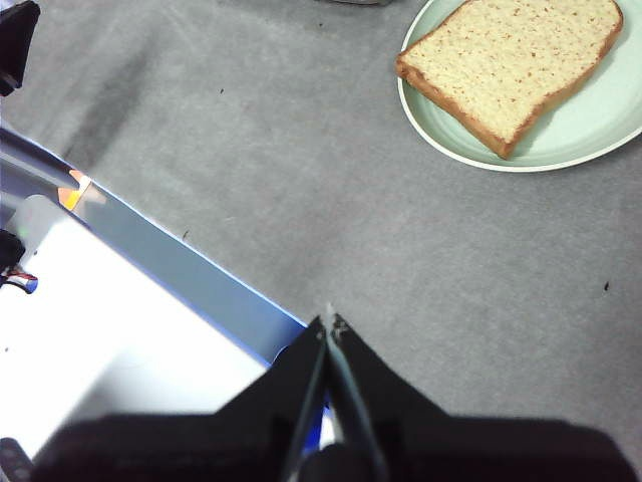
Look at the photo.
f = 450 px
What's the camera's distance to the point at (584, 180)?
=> 31.5cm
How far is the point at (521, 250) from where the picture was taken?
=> 31.6cm
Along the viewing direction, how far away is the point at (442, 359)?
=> 31.3cm
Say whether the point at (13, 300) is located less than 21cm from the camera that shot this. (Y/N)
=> N
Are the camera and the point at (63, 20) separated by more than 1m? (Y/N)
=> N
